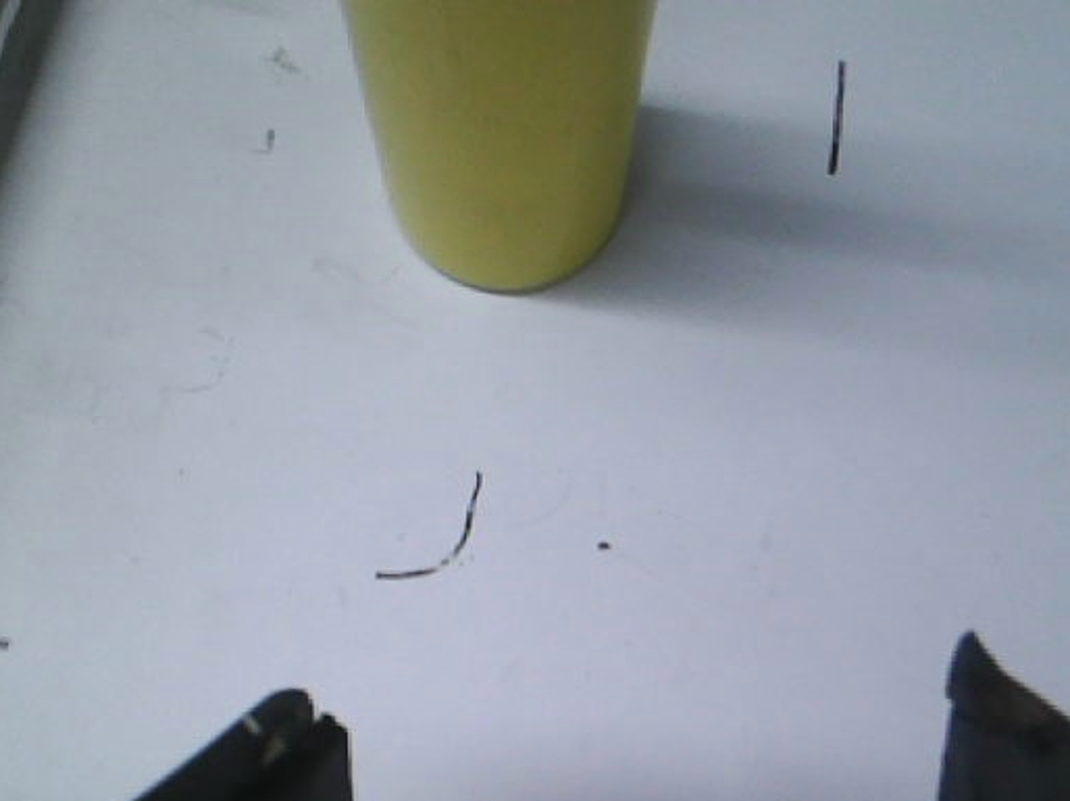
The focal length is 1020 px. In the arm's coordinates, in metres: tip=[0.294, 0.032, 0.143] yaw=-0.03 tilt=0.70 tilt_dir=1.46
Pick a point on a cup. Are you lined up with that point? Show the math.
Cup: at (502, 102)
Spot straight below the gripper: (605, 798)
Error right in the picture ≈ -0.021 m
Error up in the picture ≈ 0.117 m
Picture right, in the arm's axes = (cos(yaw), sin(yaw)) = (cos(-0.03), sin(-0.03)) = (1.000, -0.030)
Picture up, in the arm's axes = (-sin(yaw), cos(yaw)) = (0.030, 1.000)
Move = error right * picture right + error up * picture up = -0.021 * (1.000, -0.030) + 0.117 * (0.030, 1.000) = (-0.017, 0.118) m
New position = tip + move = (0.294, 0.032) + (-0.017, 0.118) = (0.277, 0.150) m
Length of the move = sqrt((-0.017)^2 + 0.118^2) = 0.119 m
Lined up (within 0.02 m)? 0.119 >= 0.02, so no
